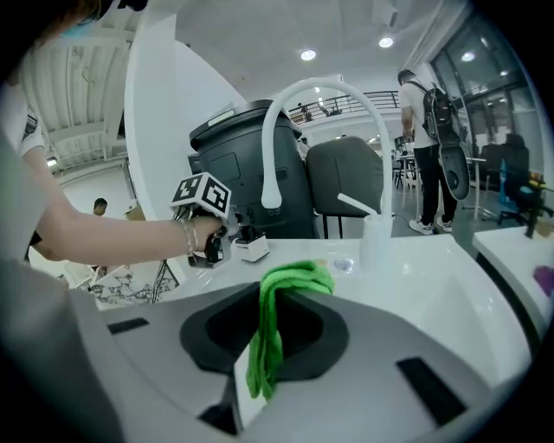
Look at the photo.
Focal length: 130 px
- the soap dispenser at (x=376, y=245) range from camera (cm): 21.0
- depth difference (the spot at pixel (x=311, y=234) farther than the spot at pixel (x=239, y=141)) (cm): 12.9
- dist the cloth at (x=285, y=281) to the soap dispenser at (x=376, y=245) (cm): 22.5
- d(the spot at pixel (x=311, y=234), the spot at pixel (x=385, y=186)) (cm): 48.9
- 3D dist the spot at pixel (x=239, y=141) to the spot at pixel (x=328, y=311) (cm): 62.8
- the cloth at (x=285, y=281) z-depth (cm): 9.4
